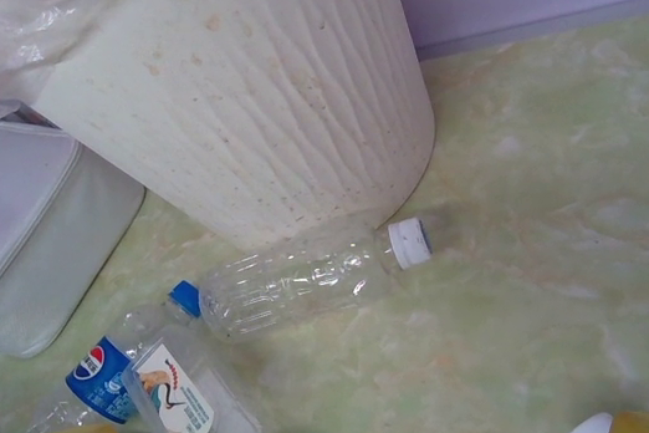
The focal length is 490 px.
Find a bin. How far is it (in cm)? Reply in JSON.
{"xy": [239, 91], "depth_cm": 24.2}
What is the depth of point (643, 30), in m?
0.366
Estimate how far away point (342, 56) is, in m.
0.265
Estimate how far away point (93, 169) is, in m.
0.475
